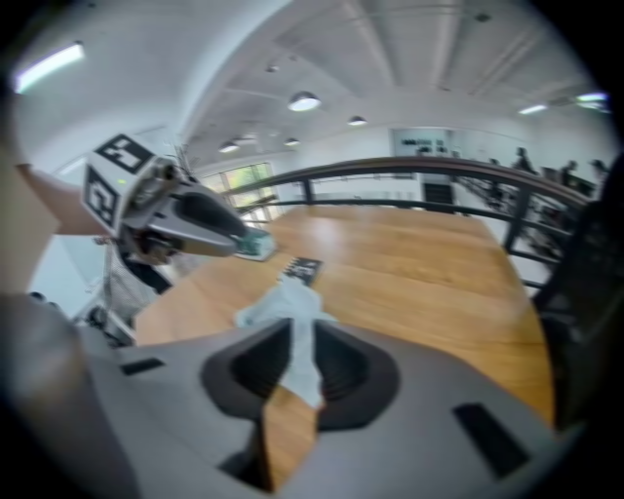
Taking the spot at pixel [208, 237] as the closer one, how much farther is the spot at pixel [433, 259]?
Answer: 164 millimetres more distance.
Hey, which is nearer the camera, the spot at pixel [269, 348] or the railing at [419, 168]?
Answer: I'd say the spot at pixel [269, 348].
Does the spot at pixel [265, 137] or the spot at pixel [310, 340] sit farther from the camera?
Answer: That's the spot at pixel [265, 137].
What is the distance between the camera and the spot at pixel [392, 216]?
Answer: It's roughly 548 millimetres from the lens.
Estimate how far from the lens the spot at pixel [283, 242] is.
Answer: 548 millimetres from the camera.
